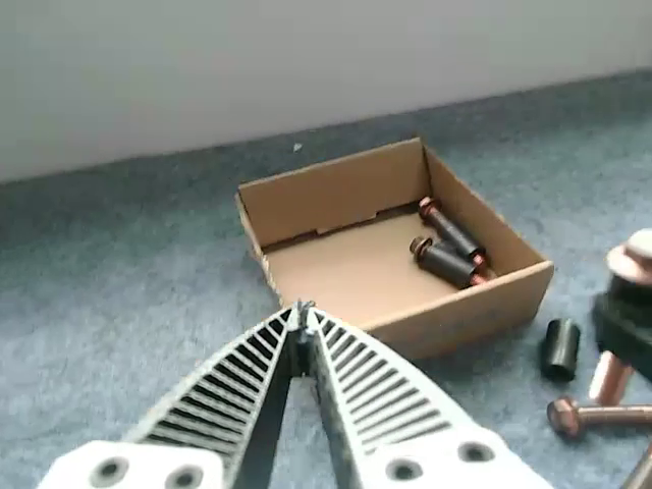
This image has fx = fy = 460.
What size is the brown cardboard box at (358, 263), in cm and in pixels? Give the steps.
Actual span ≈ 16.3 cm
Edges: (273, 287), (505, 223)
Span in pixels = √((505 - 273)² + (287 - 223)²) = 241 px
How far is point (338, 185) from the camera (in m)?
0.35
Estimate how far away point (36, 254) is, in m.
0.38
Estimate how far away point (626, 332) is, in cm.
13.1
